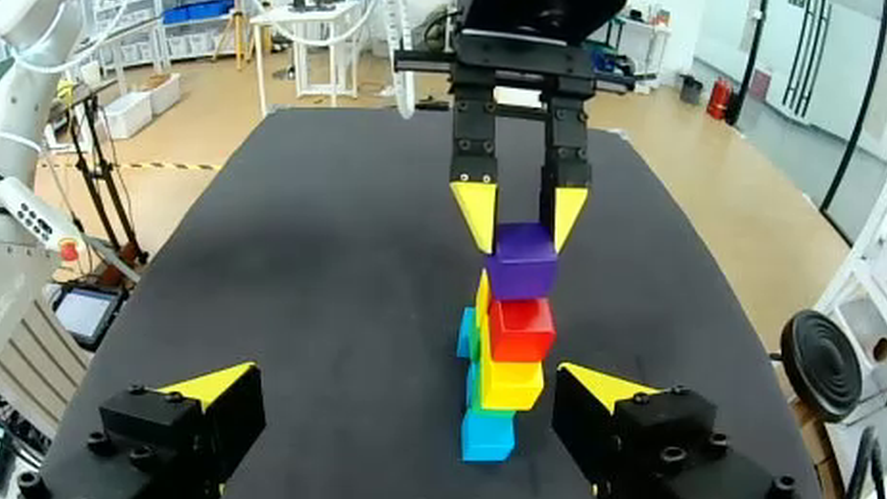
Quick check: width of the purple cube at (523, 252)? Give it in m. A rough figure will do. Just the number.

0.03

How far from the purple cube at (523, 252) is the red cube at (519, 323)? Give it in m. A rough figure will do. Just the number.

0.04

